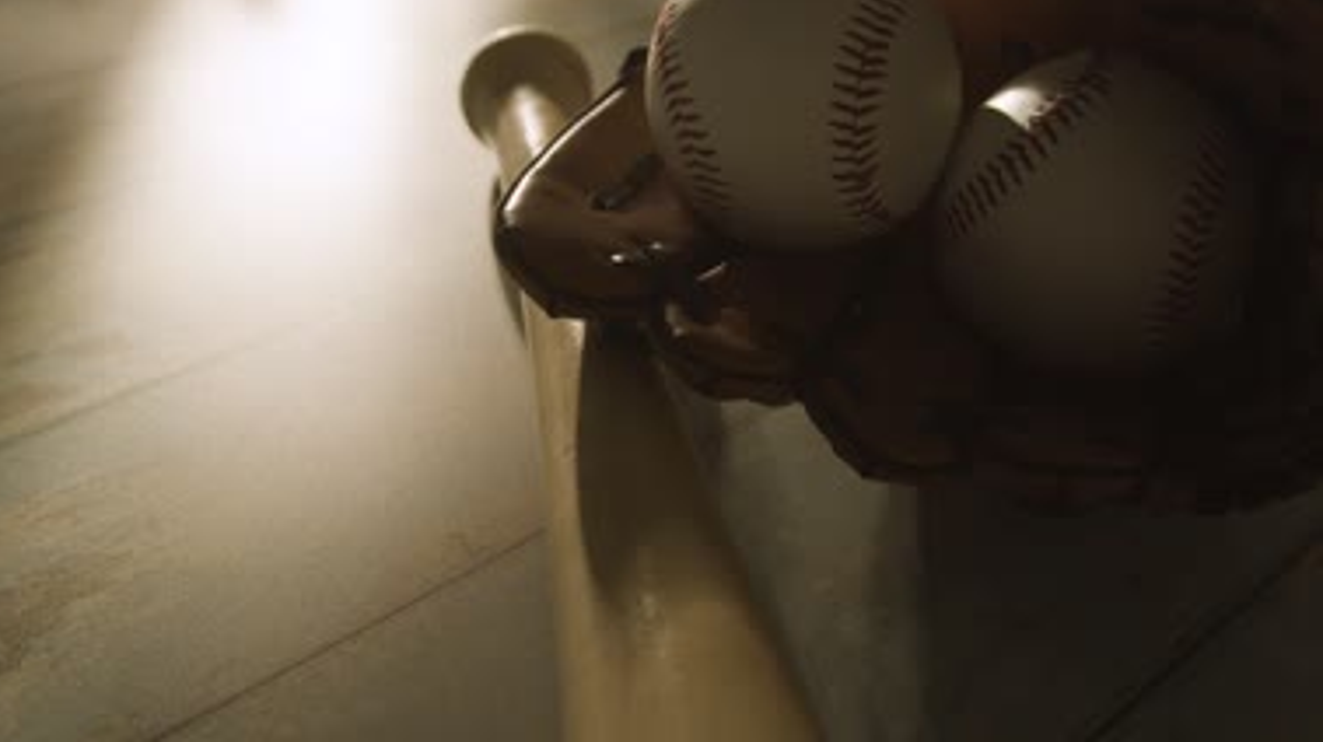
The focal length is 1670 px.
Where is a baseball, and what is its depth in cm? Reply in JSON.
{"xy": [1097, 218], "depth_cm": 38.3}
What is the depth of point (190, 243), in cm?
57.2
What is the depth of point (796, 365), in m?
0.393
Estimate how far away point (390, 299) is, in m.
0.532
